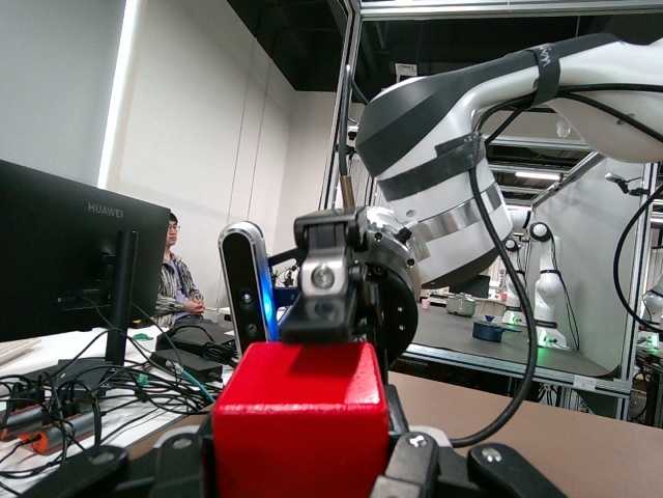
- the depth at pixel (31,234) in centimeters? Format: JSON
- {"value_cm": 75.1}
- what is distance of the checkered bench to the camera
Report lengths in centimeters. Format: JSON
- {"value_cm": null}
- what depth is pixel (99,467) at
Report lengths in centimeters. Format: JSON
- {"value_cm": 10.2}
